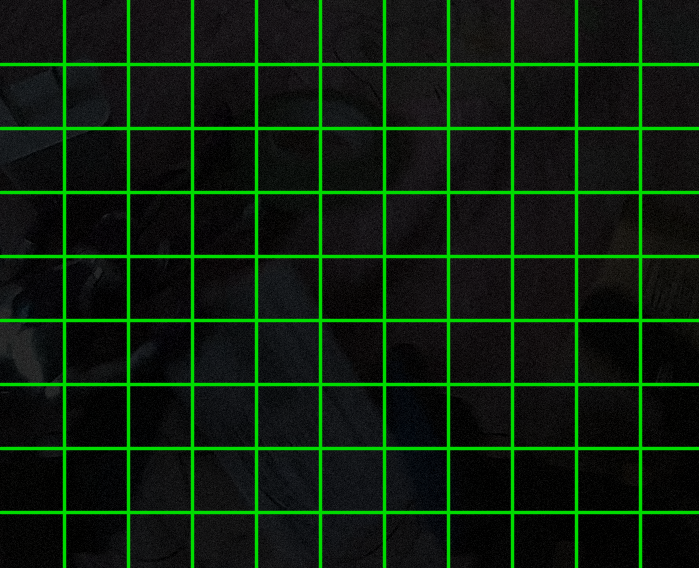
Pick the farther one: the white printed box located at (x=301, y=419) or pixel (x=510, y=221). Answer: pixel (x=510, y=221)
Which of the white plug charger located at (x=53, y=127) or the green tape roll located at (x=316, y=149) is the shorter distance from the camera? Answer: white plug charger
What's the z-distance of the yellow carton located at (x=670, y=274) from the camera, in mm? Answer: 139
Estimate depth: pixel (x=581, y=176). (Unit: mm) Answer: 174
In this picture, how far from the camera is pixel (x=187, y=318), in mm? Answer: 94
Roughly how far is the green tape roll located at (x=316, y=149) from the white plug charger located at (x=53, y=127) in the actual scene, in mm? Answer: 75
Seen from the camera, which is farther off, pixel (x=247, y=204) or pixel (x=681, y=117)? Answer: pixel (x=681, y=117)
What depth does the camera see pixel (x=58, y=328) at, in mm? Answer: 79
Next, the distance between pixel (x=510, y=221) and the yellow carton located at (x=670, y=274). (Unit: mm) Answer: 61
